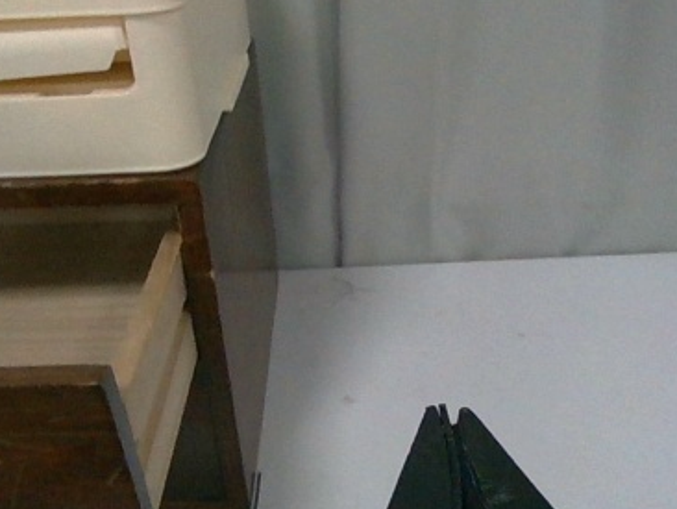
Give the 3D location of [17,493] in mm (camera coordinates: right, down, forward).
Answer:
(-101, 76, 234)

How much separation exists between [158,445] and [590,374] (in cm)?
36.5

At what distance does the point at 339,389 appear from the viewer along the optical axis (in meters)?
0.521

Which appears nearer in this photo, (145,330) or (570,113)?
(145,330)

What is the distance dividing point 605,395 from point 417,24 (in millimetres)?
297

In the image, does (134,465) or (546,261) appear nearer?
(134,465)

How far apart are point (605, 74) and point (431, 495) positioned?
54.8cm

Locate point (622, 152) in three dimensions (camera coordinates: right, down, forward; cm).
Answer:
(23.4, -8.4, 60.0)

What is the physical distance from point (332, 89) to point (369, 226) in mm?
124

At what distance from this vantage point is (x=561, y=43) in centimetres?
54.6

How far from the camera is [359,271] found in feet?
2.163

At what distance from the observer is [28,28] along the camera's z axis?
29.6 centimetres

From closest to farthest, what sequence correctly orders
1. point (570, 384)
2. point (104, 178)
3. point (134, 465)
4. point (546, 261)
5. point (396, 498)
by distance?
point (396, 498), point (134, 465), point (104, 178), point (570, 384), point (546, 261)

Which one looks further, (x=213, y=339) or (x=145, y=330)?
(x=213, y=339)

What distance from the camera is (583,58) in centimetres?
55.3

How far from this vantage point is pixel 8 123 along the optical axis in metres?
0.304

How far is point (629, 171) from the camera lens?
60.9 cm

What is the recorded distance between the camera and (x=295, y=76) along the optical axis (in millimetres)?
558

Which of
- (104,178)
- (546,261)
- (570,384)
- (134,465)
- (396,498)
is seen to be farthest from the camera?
(546,261)

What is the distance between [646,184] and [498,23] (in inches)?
7.80

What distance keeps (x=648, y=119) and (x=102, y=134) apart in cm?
44.7

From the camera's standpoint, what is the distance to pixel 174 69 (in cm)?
30.3

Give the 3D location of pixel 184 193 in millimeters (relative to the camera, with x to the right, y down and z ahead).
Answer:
(-66, -26, 319)
